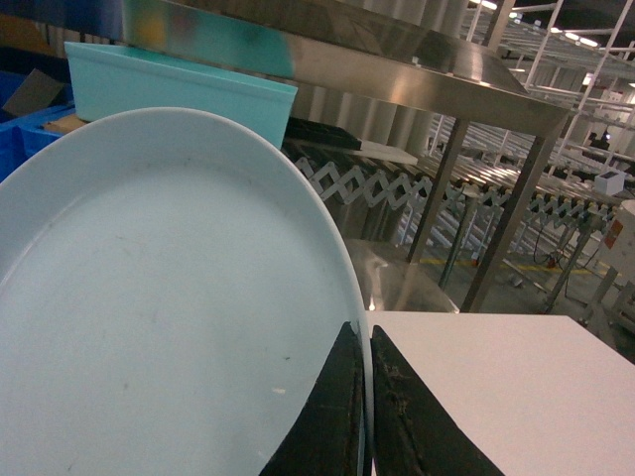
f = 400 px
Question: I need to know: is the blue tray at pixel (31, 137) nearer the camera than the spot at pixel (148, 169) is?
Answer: no

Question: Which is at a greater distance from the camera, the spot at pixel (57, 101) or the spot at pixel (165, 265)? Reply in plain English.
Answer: Of the two, the spot at pixel (57, 101) and the spot at pixel (165, 265), the farther is the spot at pixel (57, 101).

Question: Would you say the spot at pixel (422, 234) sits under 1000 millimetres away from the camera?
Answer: no

